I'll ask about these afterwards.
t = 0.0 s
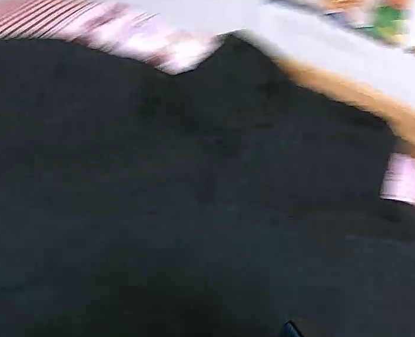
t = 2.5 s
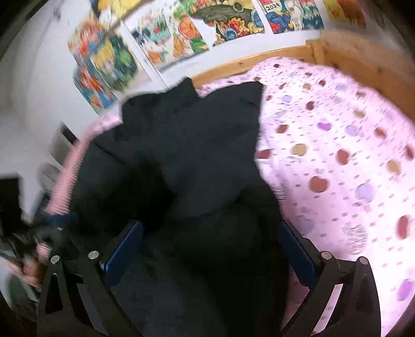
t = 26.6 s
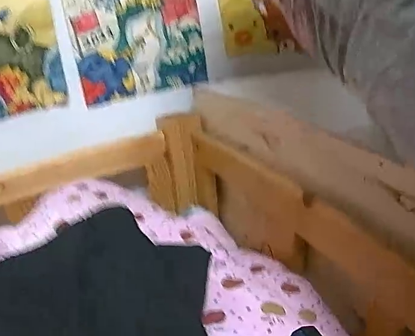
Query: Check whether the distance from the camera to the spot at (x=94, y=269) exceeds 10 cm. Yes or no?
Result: Yes
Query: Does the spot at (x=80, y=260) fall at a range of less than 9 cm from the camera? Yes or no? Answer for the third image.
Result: No
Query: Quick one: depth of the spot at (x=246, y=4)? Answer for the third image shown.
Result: Approximately 71.7 cm
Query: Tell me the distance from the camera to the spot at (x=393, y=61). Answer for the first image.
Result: Approximately 59.8 cm
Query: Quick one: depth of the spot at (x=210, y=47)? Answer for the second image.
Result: Approximately 52.3 cm
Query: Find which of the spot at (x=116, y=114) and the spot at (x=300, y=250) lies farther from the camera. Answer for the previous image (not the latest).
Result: The spot at (x=116, y=114)
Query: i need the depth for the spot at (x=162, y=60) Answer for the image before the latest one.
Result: Approximately 58.2 cm
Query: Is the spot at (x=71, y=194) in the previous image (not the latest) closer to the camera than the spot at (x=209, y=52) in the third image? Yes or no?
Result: Yes
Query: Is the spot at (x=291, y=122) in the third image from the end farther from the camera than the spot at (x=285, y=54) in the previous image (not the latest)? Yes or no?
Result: No
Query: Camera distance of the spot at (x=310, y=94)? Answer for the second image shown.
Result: Approximately 14.3 cm
